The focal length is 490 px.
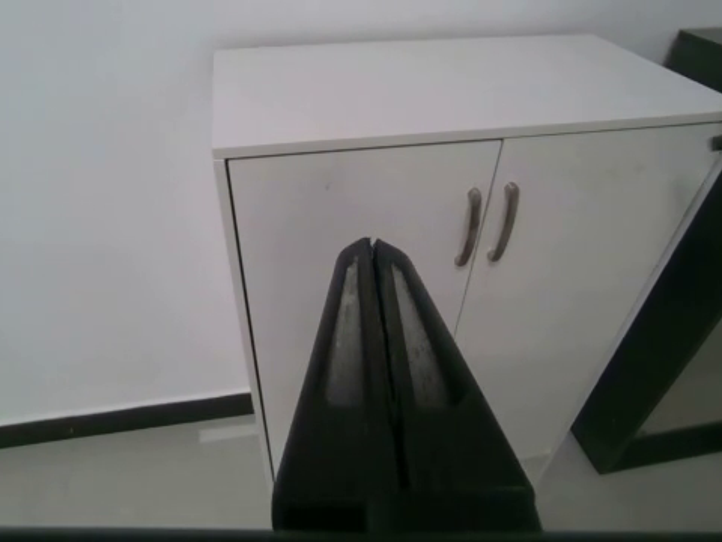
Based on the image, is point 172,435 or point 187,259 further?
point 172,435

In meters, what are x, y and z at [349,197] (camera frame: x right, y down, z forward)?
(-0.012, -0.071, 0.480)

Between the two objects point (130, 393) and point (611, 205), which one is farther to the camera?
point (130, 393)

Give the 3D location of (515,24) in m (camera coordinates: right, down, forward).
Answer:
(0.225, -0.361, 0.739)

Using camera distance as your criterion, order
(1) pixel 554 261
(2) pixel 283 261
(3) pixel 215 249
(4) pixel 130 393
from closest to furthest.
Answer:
(2) pixel 283 261
(1) pixel 554 261
(3) pixel 215 249
(4) pixel 130 393

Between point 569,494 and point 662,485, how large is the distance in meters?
0.221

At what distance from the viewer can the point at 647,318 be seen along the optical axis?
91.9 centimetres

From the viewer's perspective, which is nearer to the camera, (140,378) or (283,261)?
(283,261)

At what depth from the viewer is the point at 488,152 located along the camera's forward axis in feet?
1.603

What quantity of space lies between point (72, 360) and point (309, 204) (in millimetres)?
752

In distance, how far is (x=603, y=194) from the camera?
565mm

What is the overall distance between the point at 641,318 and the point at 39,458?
1274 millimetres

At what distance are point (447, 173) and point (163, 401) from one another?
0.885 meters

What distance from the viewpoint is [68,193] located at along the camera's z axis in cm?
73.5

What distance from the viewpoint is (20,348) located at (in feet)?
2.956

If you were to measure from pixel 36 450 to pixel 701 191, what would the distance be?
51.57 inches

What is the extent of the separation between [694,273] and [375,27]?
24.85 inches

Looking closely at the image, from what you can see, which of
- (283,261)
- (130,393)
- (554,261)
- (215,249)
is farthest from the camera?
(130,393)

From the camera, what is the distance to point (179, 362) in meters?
1.016

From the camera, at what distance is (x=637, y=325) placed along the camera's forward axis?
0.941 meters

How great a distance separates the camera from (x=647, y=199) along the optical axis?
589 millimetres

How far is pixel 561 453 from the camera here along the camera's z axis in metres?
1.146

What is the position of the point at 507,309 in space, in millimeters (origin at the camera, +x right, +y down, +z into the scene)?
(191, 51, 656)
